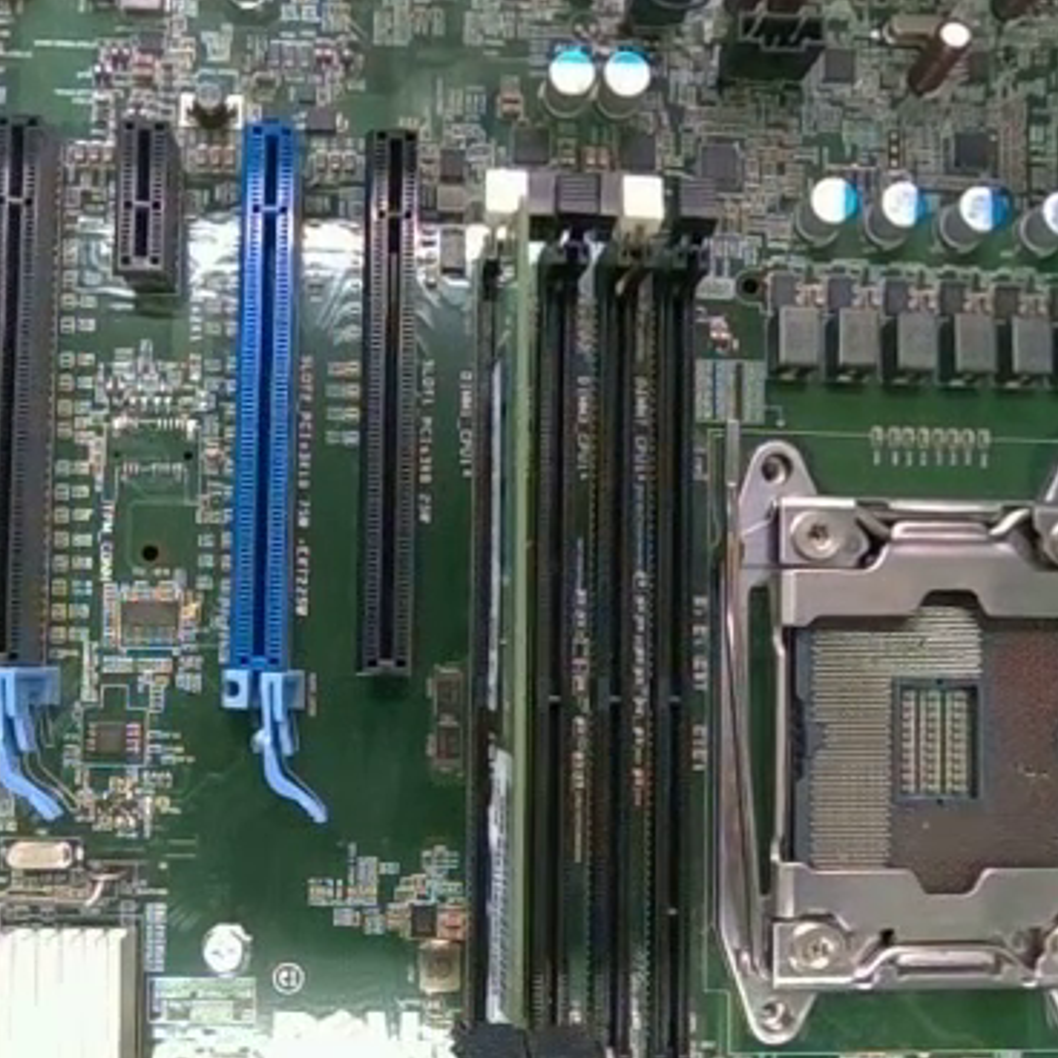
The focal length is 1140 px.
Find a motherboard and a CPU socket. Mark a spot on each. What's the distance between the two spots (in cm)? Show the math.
Motherboard: pixel (314, 504), depth ≈ 19.4 cm
CPU socket: pixel (941, 777), depth ≈ 19.7 cm
Gap across the image ≈ 11.9 cm
Depth gap = 19.7 - 19.4 = 0.3 cm
Straight-line distance = sqrt(gap across the image^2 + depth gap^2) = sqrt(11.9^2 + 0.3^2) = 11.9 cm
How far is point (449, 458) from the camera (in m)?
0.196
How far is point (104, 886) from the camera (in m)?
0.189
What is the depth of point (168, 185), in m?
0.189
